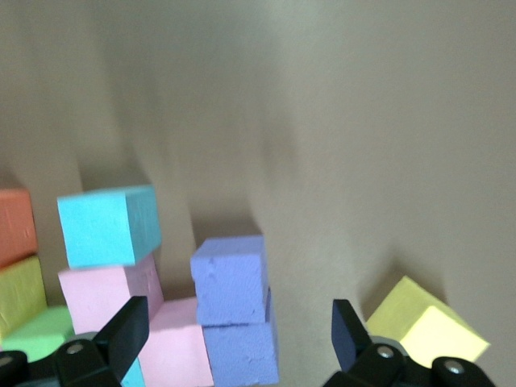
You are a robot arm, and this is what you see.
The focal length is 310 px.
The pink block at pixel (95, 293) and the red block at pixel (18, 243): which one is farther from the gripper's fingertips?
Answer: red block
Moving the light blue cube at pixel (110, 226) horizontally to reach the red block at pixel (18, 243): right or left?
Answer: left
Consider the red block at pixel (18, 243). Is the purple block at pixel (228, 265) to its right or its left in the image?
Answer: right
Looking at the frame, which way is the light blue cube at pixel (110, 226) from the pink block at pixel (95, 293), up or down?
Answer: up
